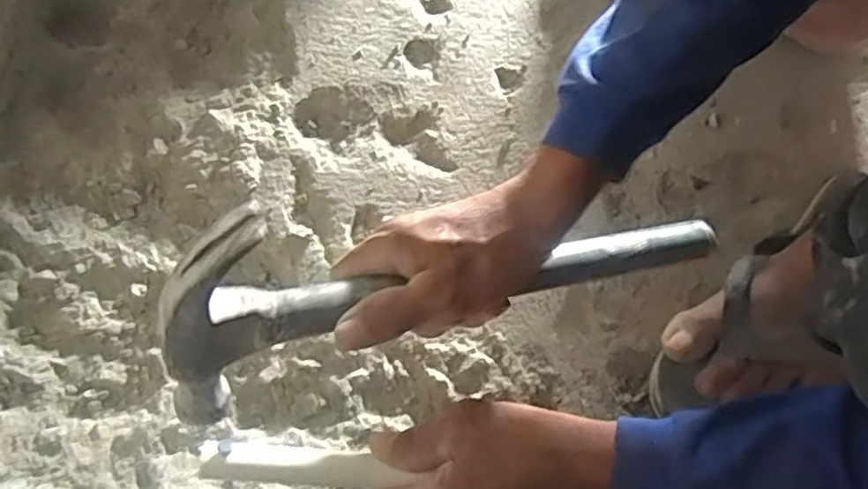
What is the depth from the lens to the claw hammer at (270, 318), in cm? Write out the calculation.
Edges: (172, 402), (705, 220)
Real size across the view ~ 31.1 cm
Size in pixels = sqrt((705 - 172)**2 + (402 - 220)**2) = 563 px
Focal length ~ 680 px
Distance from the camera = focal length * real size / size in pixels = 680 * 31.1 / 563 = 37.6 cm
